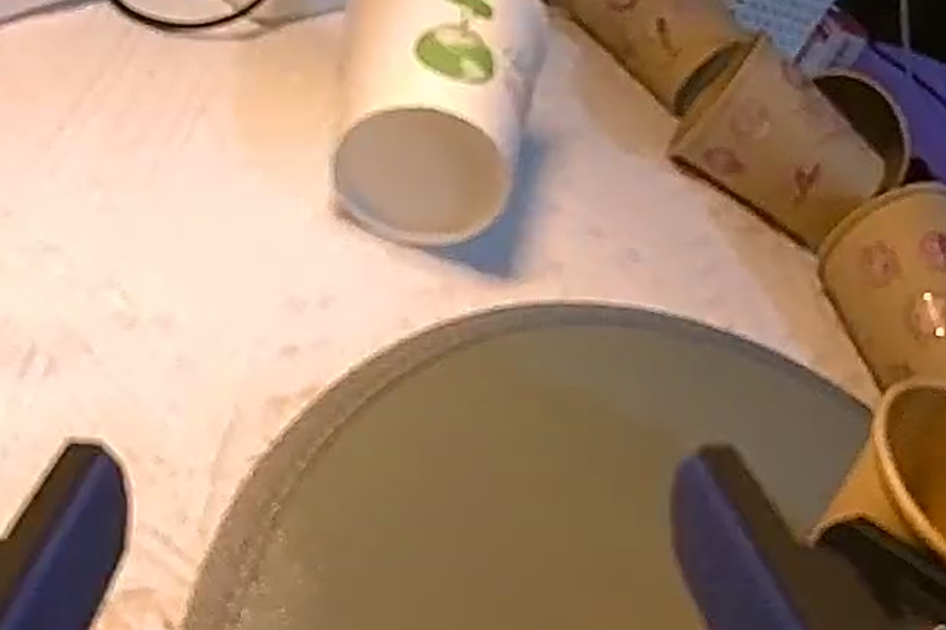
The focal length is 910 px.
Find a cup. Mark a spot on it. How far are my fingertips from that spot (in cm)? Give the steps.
Where the fingertips would meet: pixel (391, 467), depth ~ 13.1 cm
Cup: pixel (442, 56), depth ~ 26.4 cm
Forward = object depth - fingertip depth = 26.4 - 13.1 = 13.3 cm
Right of the fingertips ~ 1.5 cm
Down from the fingertips ~ -8.6 cm
Distance = sqrt(forward**2 + right**2 + down**2) = sqrt(13.3**2 + 1.5**2 + (-8.6)**2) = 15.9 cm
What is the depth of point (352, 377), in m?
0.230
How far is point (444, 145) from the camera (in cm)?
25.8
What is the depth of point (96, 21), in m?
0.306
